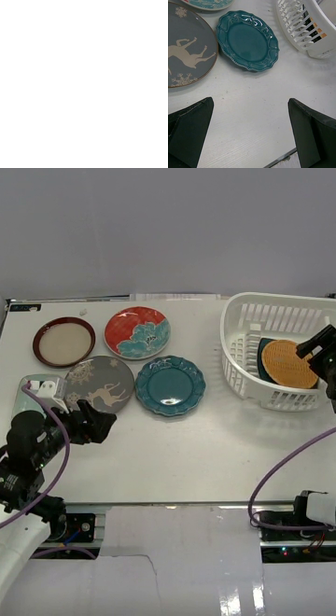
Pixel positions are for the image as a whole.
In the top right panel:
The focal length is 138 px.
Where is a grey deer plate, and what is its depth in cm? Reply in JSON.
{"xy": [174, 56], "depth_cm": 30.6}
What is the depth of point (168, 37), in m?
0.313
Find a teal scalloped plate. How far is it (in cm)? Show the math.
Pixel: (248, 40)
Endpoints: (221, 17), (273, 63)
Apparent span = √((273 - 221)² + (63 - 17)²) = 69 px
Actual span ≈ 20.2 cm
Distance from the camera = focal length × actual span / apparent span = 138 × 20.2 / 69 = 40.4 cm
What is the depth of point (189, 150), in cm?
9.9
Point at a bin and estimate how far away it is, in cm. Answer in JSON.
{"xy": [310, 35], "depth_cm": 46.6}
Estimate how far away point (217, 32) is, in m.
0.362
